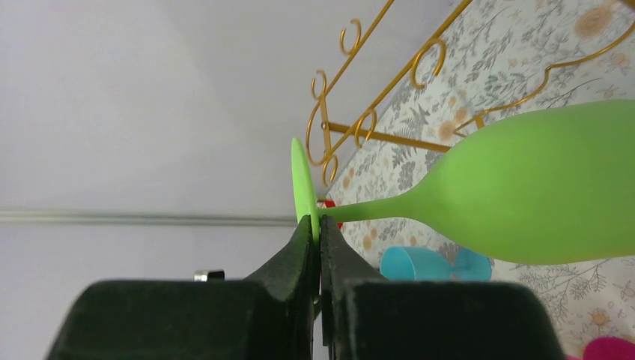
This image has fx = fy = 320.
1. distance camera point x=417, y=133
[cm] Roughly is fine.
71
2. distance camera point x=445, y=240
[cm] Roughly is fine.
62
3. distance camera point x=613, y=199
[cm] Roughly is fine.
13
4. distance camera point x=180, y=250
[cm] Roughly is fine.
98
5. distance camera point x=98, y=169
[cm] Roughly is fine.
80
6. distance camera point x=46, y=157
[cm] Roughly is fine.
74
